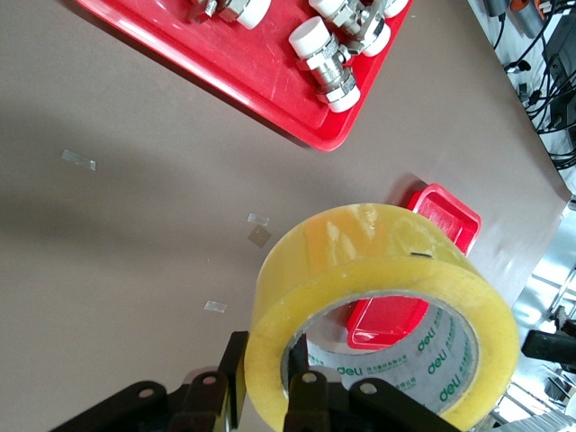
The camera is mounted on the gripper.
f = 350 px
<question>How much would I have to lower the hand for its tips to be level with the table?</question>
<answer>26.4cm</answer>
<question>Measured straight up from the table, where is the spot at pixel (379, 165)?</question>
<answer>0.0cm</answer>
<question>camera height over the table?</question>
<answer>37.5cm</answer>
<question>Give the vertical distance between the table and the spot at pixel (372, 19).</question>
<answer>6.2cm</answer>
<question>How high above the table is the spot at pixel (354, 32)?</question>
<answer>3.8cm</answer>
